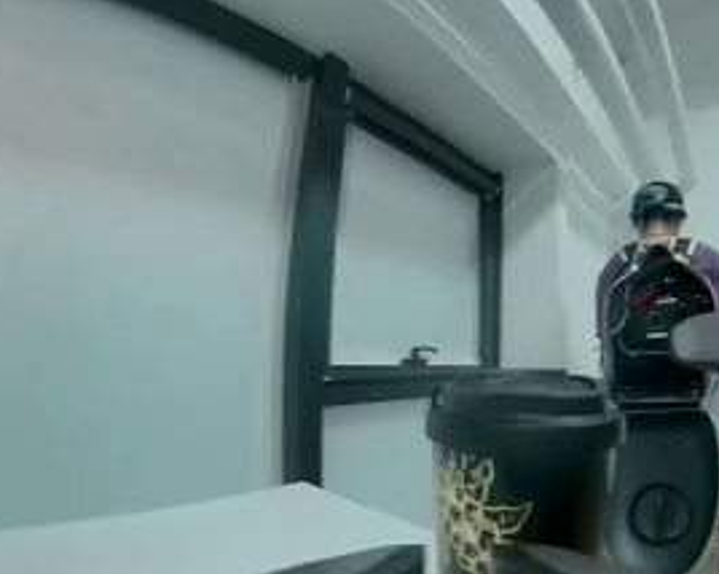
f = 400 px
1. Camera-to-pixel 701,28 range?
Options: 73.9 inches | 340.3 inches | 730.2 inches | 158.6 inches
73.9 inches
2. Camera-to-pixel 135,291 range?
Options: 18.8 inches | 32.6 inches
32.6 inches
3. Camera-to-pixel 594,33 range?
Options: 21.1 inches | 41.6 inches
41.6 inches
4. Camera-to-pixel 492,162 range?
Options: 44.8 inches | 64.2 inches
64.2 inches
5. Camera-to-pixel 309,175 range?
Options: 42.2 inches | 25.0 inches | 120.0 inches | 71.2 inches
42.2 inches
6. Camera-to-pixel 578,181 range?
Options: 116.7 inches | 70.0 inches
70.0 inches
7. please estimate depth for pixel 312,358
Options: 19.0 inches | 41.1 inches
41.1 inches
